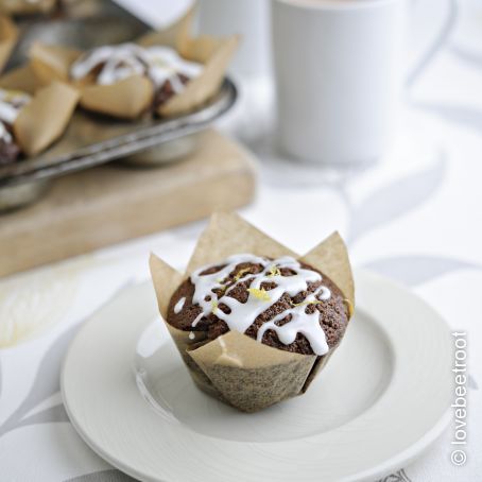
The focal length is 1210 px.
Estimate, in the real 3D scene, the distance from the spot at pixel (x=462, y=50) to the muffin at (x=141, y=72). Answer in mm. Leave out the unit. 282
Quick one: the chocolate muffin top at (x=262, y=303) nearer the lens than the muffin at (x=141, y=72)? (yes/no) yes
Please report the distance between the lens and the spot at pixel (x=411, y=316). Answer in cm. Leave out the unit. 51.9
